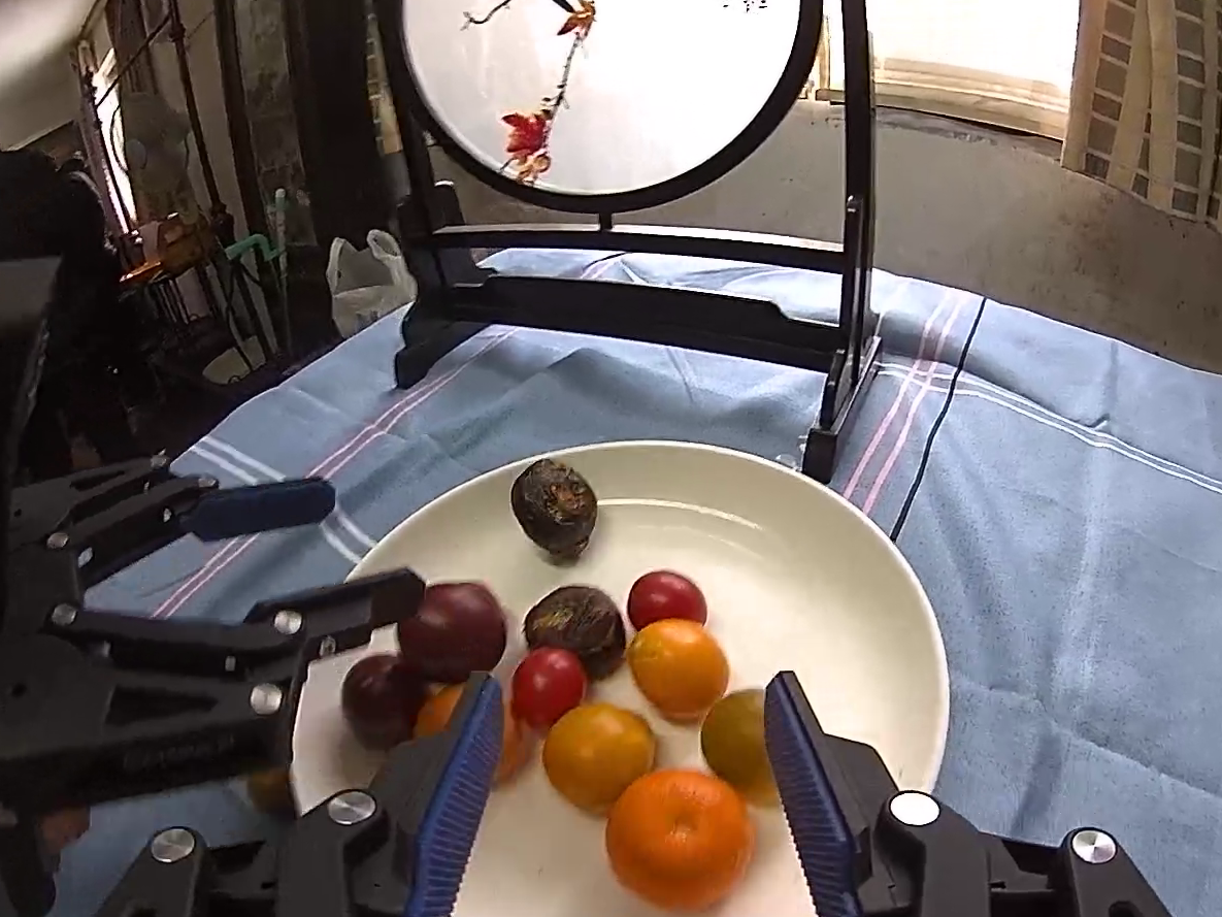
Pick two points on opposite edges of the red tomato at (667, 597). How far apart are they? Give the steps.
True size ≈ 3.0 cm
Edges: (628, 602), (703, 594)
Size in the image = √((703 - 628)² + (602 - 594)²) = 75 px
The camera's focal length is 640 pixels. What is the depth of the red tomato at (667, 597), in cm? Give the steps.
Depth = focal length × true size / size in the image = 640 × 3.0 / 75 = 25.6 cm
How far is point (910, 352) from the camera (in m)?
0.44
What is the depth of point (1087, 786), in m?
0.19
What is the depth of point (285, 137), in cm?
123.7
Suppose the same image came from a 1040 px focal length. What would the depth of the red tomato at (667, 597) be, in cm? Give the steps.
Depth = focal length × true size / size in the image = 1040 × 3.0 / 75 = 41.6 cm
